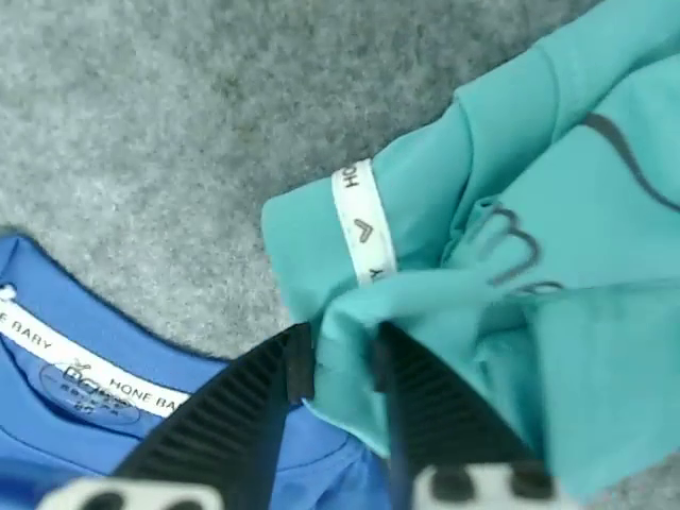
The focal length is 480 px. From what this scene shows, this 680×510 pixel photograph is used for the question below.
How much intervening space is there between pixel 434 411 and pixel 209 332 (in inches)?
3.14

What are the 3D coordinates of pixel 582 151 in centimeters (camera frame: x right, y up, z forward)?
(5.0, 2.1, 9.8)

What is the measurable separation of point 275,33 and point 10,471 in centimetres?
16.6

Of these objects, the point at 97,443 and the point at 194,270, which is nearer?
the point at 194,270

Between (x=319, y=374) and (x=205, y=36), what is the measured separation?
3.46 inches

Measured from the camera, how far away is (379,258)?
115mm

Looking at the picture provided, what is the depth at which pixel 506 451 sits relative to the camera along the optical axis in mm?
83

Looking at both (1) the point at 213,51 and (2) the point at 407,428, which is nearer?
(2) the point at 407,428

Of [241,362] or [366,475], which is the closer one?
[241,362]

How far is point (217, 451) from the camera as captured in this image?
8.7 centimetres

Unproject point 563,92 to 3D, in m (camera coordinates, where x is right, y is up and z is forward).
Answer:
(0.050, 0.036, 0.106)

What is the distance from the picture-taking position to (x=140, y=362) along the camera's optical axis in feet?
0.490

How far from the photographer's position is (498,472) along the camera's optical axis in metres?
0.078

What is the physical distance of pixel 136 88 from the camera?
0.119m

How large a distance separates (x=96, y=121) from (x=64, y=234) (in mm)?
34

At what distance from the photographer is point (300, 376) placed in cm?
11.9

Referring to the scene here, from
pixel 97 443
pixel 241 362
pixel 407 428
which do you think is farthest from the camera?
pixel 97 443

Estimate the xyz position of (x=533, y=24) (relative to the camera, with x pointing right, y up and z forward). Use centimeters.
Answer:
(4.8, 5.6, 11.7)

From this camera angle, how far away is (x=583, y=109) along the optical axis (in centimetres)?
10.6

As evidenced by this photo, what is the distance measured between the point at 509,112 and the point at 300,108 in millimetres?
51

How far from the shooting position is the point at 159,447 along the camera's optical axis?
0.283 ft

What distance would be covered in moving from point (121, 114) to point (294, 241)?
0.179 ft

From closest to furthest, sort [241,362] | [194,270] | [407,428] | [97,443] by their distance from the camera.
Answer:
1. [407,428]
2. [241,362]
3. [194,270]
4. [97,443]
